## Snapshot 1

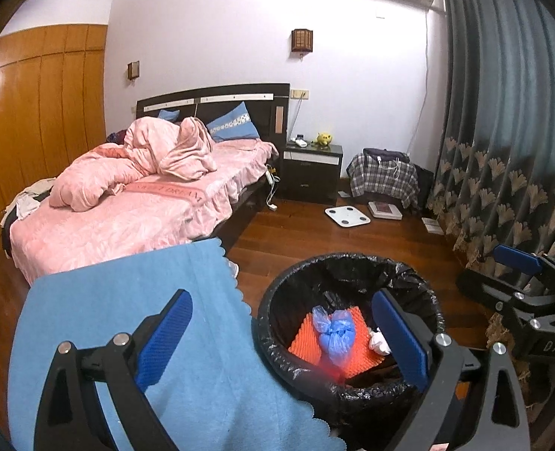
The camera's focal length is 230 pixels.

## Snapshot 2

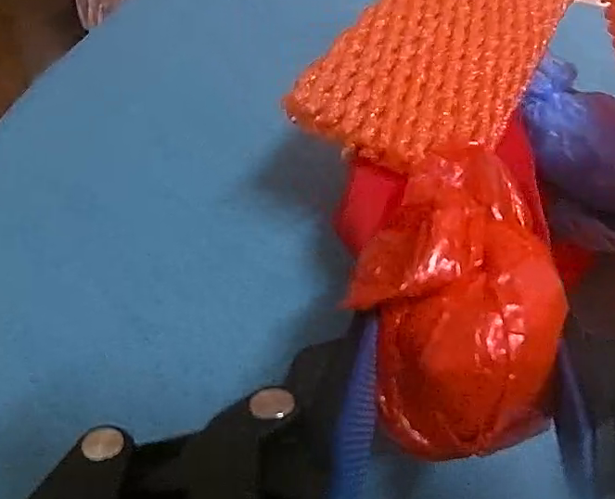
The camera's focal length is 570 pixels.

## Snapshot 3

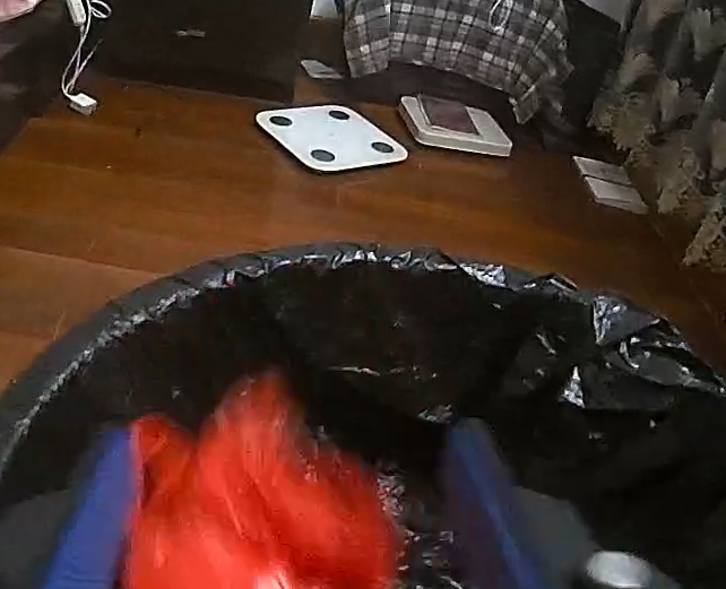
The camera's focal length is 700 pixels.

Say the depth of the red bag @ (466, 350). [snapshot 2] about 0.09 m
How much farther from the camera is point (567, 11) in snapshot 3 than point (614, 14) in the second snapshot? 1.66 m
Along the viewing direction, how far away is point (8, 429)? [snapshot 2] about 0.17 m
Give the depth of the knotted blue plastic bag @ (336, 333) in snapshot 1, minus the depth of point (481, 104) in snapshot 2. 0.23 m
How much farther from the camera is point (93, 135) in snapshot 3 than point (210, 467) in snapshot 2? 1.36 m
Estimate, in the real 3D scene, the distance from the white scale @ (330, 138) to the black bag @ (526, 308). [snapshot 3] about 1.36 m
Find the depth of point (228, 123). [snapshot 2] about 0.26 m
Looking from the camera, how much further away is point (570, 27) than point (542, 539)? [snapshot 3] about 1.75 m
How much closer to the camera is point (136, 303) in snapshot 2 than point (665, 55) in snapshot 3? 1.46 m
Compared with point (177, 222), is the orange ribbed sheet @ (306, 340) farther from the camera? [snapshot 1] no
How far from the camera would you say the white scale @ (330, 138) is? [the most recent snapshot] about 1.64 m
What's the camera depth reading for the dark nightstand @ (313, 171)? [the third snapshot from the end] about 1.86 m
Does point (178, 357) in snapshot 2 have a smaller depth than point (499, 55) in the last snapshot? yes
